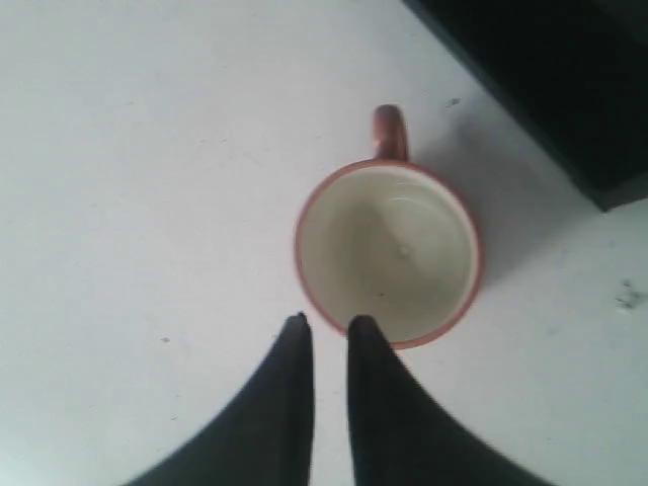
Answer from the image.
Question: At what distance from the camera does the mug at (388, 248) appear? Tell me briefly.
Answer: Maybe 26.3 cm.

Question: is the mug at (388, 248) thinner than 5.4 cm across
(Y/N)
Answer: N

